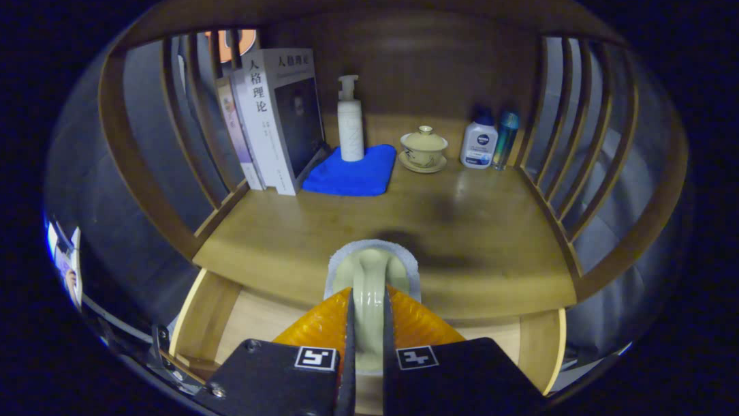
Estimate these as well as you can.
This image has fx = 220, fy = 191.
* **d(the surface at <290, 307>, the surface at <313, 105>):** 40.5 centimetres.
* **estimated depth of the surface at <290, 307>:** 30.6 centimetres.
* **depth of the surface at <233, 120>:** 25.3 centimetres.
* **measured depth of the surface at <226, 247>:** 25.5 centimetres.
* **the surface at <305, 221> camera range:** 29.6 centimetres.
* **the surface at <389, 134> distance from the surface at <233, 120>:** 28.6 centimetres.
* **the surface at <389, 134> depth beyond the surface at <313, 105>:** 5.8 centimetres.
